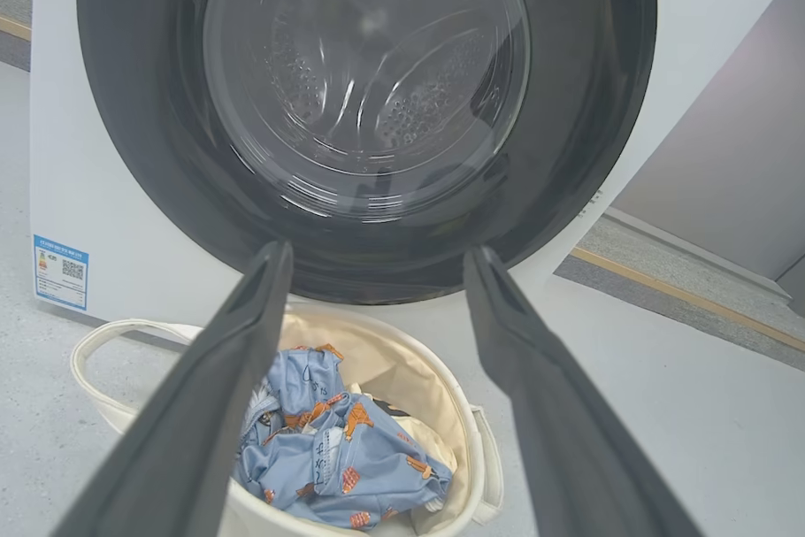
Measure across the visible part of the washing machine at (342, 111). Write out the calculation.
True size ~ 62.6 cm
Opposite edges: (31, 111), (684, 111)
Apparent size = 684 - 31 = 653 px
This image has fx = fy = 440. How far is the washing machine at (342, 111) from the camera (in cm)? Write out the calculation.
Depth = focal length * true size / apparent size = 440 * 62.6 / 653 = 42.2 cm
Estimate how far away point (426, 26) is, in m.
0.39
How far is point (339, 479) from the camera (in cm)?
40.0
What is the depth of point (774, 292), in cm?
169.3
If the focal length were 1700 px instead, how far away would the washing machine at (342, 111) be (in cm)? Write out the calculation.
Depth = focal length * true size / apparent size = 1700 * 62.6 / 653 = 163.0 cm
